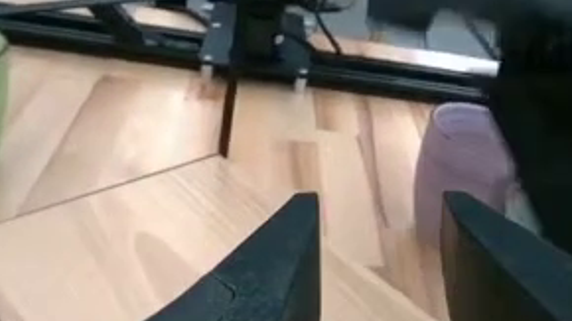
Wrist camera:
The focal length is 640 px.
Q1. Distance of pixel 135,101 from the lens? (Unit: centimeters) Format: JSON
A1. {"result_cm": 66.2}

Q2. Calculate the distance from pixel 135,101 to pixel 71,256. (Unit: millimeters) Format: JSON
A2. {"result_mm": 301}

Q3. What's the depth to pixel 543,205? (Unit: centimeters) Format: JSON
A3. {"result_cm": 22.3}

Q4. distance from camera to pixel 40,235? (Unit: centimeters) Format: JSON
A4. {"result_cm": 39.6}

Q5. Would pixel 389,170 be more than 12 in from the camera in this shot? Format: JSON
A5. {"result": true}

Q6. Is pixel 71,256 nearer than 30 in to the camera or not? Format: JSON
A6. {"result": true}

